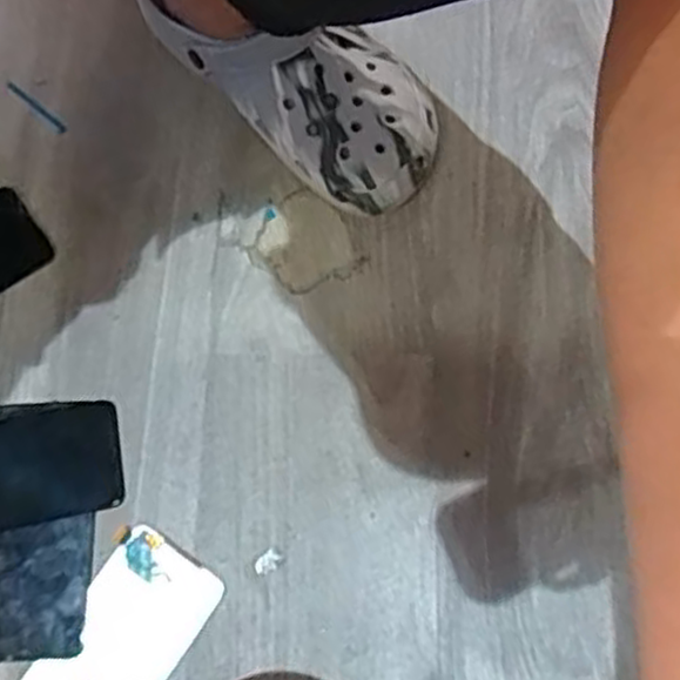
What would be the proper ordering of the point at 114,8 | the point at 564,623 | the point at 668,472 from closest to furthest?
the point at 668,472, the point at 564,623, the point at 114,8

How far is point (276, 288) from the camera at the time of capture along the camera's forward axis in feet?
1.962

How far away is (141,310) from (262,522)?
0.543 feet

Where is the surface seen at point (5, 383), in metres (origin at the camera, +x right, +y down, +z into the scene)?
(-0.222, 0.027, 0.592)

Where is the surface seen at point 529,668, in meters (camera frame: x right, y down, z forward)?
(0.115, 0.196, 0.533)

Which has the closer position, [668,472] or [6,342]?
[668,472]

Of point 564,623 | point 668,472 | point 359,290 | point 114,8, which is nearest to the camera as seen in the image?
point 668,472

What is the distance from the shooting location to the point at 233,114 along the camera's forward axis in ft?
2.058

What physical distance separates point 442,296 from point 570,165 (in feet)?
0.448

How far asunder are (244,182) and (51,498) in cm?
24.6

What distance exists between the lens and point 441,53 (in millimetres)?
634

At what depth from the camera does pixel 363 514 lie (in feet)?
1.838

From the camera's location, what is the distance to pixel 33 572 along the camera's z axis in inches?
22.09

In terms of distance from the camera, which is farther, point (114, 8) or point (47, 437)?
point (114, 8)

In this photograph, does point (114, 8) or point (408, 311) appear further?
point (114, 8)

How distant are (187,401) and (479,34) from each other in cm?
34.9

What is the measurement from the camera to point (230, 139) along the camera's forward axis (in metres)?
0.625

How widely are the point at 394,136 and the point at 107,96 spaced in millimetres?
227

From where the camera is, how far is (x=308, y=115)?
22.46 inches

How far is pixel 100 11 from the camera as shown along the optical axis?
0.654 meters

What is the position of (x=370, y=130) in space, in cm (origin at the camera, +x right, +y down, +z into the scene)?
(2.1, -14.3, 57.4)

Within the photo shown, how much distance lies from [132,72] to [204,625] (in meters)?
0.396

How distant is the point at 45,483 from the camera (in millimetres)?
575
